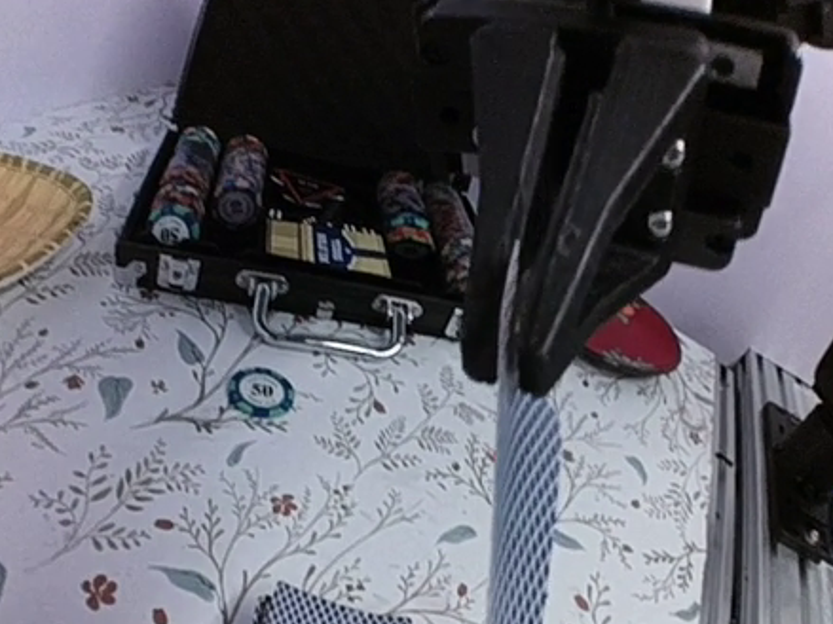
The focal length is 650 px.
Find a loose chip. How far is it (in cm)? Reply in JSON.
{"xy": [264, 391], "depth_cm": 36.1}
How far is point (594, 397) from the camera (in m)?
0.498
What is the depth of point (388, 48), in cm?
55.8
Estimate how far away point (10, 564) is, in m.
0.219
